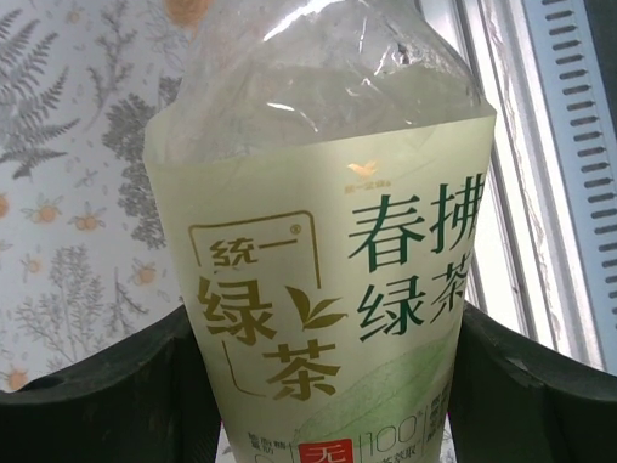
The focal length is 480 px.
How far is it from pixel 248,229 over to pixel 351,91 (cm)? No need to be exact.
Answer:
approximately 3 cm
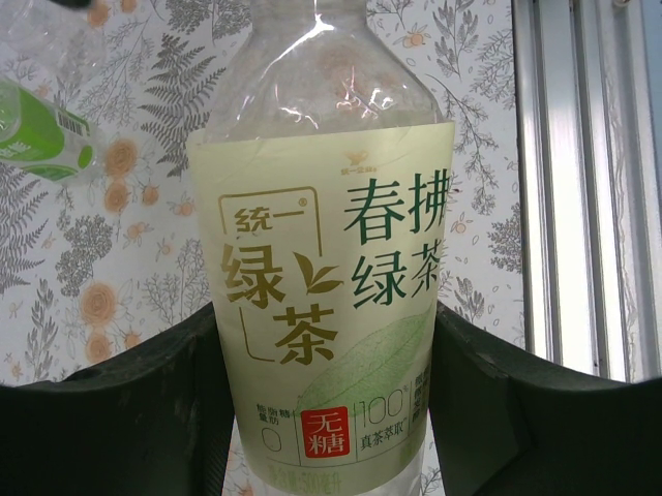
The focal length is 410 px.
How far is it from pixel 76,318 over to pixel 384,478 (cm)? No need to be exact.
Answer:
approximately 38 cm
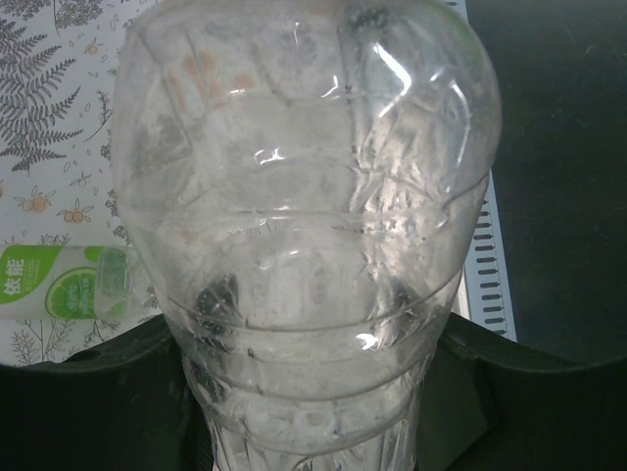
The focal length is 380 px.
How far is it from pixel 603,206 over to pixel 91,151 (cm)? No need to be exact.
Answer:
approximately 49 cm
